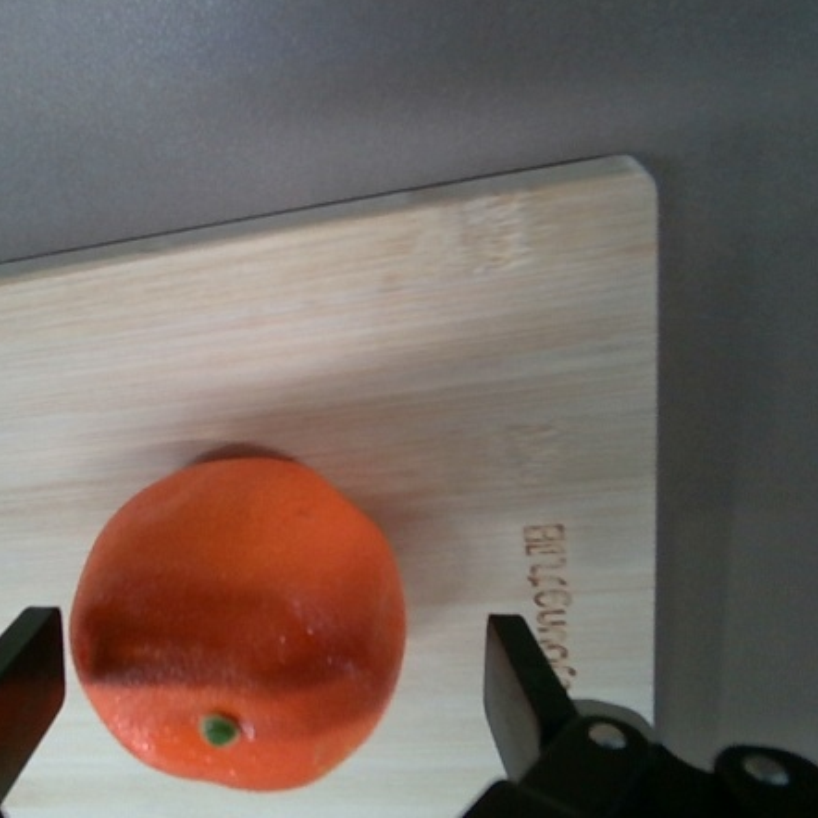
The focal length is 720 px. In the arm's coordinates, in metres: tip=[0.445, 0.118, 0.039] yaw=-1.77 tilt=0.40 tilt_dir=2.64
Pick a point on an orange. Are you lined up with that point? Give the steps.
Orange: at (239, 624)
Spot straight below the gripper: (275, 652)
Offset right in the image: about -0.003 m
Offset up in the image: about 0.028 m
Image right, in the arm's axes = (cos(yaw), sin(yaw)) = (cos(-1.77), sin(-1.77)) = (-0.198, -0.980)
Image up, in the arm's axes = (-sin(yaw), cos(yaw)) = (0.980, -0.198)
Move = offset right * image right + offset up * image up = -0.003 * (-0.198, -0.980) + 0.028 * (0.980, -0.198) = (0.028, -0.003) m
Target = tip + move = (0.445, 0.118) + (0.028, -0.003) = (0.473, 0.115) m
Distance to move = sqrt(0.028^2 + (-0.003)^2) = 0.028 m
Lined up (within 0.02 m)? 0.028 >= 0.02, so no
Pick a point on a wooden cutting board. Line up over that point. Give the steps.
Wooden cutting board: at (463, 356)
Spot straight below the gripper: (275, 652)
Offset right in the image: about 0.040 m
Offset up in the image: about 0.061 m
Image right, in the arm's axes = (cos(yaw), sin(yaw)) = (cos(-1.77), sin(-1.77)) = (-0.198, -0.980)
Image up, in the arm's axes = (-sin(yaw), cos(yaw)) = (0.980, -0.198)
Move = offset right * image right + offset up * image up = 0.040 * (-0.198, -0.980) + 0.061 * (0.980, -0.198) = (0.052, -0.051) m
Target = tip + move = (0.445, 0.118) + (0.052, -0.051) = (0.497, 0.067) m
Distance to move = sqrt(0.052^2 + (-0.051)^2) = 0.073 m
Lined up before the move (within 0.02 m)? 0.073 >= 0.02, so no
